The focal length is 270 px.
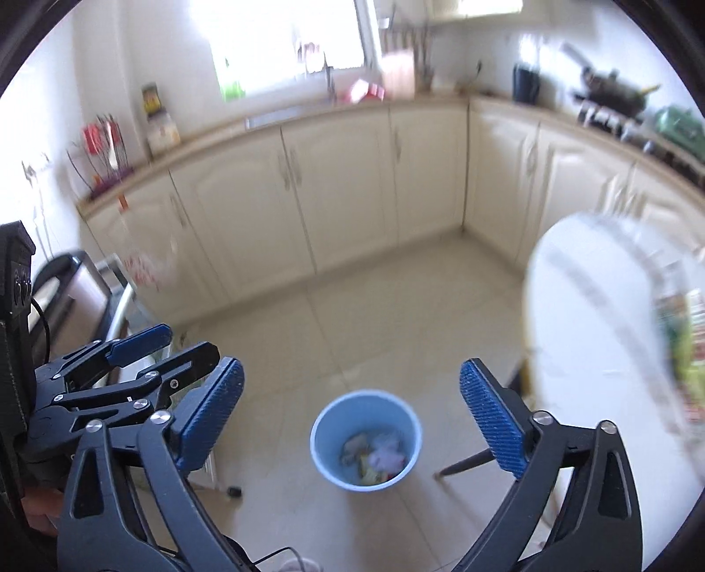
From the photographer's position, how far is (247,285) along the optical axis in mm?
1197

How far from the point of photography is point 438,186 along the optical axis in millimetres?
1261

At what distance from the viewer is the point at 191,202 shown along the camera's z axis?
870 mm

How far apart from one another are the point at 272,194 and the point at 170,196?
1.336ft

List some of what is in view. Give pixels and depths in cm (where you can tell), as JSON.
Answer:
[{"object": "metal appliance", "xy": [93, 299]}, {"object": "trash", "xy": [374, 457], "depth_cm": 65.6}, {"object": "white round table", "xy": [604, 334]}]

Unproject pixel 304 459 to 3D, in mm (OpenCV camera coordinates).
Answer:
(-143, 559, 731)

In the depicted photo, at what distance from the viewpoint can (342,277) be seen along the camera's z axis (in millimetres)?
1378

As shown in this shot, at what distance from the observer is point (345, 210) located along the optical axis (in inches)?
45.87

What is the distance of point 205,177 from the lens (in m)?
0.84

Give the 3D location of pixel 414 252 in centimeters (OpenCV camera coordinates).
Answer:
(35.9, -17.2, 146.5)

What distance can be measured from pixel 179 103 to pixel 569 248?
5.480 feet

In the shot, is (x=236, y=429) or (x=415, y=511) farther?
(x=236, y=429)

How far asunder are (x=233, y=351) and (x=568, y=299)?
118.5 cm

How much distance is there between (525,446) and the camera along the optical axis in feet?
0.20

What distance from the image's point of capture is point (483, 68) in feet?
4.06

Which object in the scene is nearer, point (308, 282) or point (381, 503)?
point (381, 503)

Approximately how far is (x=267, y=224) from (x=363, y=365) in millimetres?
673

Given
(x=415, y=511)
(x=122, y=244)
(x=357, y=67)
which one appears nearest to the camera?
(x=415, y=511)
